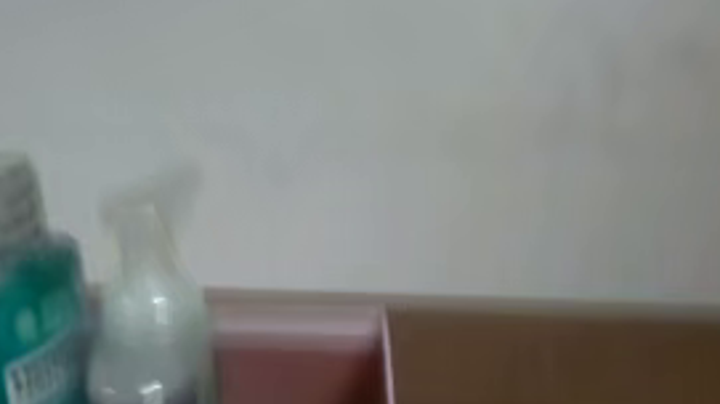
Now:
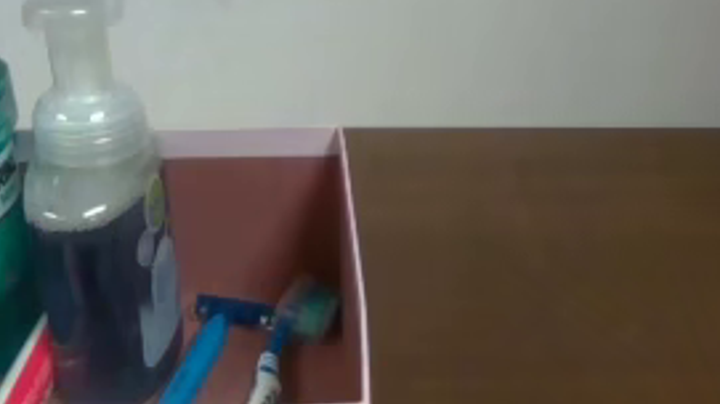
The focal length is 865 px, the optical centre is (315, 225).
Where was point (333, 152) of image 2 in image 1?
[376, 343]
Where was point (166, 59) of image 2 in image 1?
[221, 228]
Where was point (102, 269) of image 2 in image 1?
out of view
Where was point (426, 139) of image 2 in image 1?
[467, 314]
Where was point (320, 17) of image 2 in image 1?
[368, 194]
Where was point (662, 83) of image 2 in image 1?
[699, 269]
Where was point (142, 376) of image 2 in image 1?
out of view
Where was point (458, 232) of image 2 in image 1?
out of view
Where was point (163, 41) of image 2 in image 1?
[219, 210]
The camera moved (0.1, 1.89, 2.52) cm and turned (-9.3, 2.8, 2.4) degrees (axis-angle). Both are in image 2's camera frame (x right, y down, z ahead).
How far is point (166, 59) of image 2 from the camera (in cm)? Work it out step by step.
Match in image 1: (221, 228)
Lens distortion: small
Without the rotation = (221, 228) rotated by (9.3, -2.8, -2.4) degrees = (174, 91)
Shift in y = 91 - 59 = 32 px
Pixels from centre = 91 - 225 = -134 px
Depth = (focal length * move down - pixels from centre * move ahead) / shift = (865 * 1.89 - (-134) * 2.52) / 32 = (1634.85 - (-337.68)) / 32 = 1972.53 / 32 = 61.6 cm
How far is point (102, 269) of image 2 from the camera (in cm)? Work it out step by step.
Match in image 1: out of view, so can't triangulate
Estimated depth ≈ 32.3 cm
